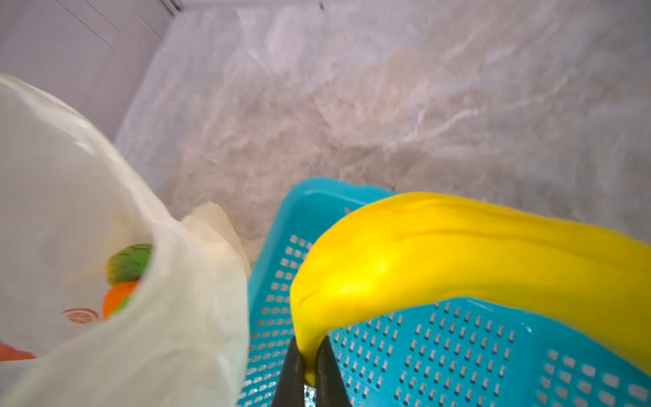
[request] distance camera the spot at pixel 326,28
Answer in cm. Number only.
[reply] 35.9
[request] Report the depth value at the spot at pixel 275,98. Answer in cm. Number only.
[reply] 36.3
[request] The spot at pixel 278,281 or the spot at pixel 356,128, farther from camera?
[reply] spot at pixel 356,128
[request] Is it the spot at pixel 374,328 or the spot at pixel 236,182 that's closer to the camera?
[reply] spot at pixel 374,328
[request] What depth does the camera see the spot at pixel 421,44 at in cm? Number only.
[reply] 29.5
